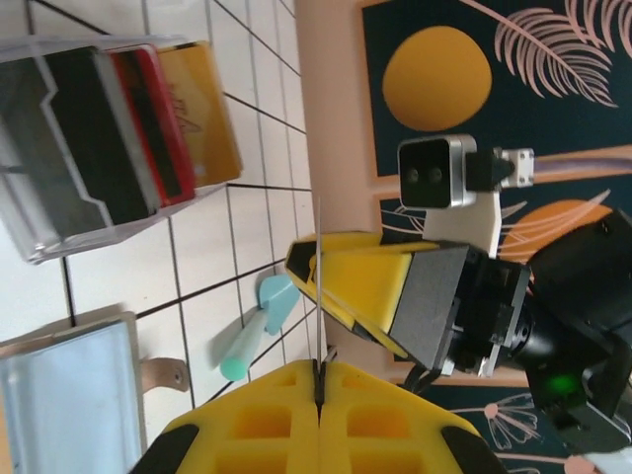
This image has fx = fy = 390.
Q: Tell me the distance from the viewpoint to the spot at <500, 142>. Report lengths in millimeters. A rough figure will do. Tell me briefly.
A: The camera is 656 mm from the spot at <500, 142>.
Q: What's the depth to the spot at <74, 381>, in millimeters? A rough figure will do. Tell me briefly.
A: Maybe 219 mm.
Q: I'm checking: the spot at <30, 221> further than 100 mm from the camera? Write 1 for yes and 0 for no.
A: 1
Q: Tell me the distance from the viewpoint to the spot at <550, 142>. Report lengths in millimeters. A rough figure will do. Tell me briefly.
A: It's roughly 635 mm from the lens.
Q: Find the depth of the spot at <426, 437>. Report lengths in millimeters. A rough figure will do. Tell me briefly.
A: Looks like 60 mm.
Q: Of the spot at <437, 24> and the spot at <132, 398>, which sits deeper in the scene? Tell me briefly.
A: The spot at <437, 24> lies farther out.
Q: how far is the spot at <500, 142> from the spot at <74, 381> in real life
Report lengths in millimeters. A rough figure will do. Tell me briefly.
A: My estimate is 673 mm.
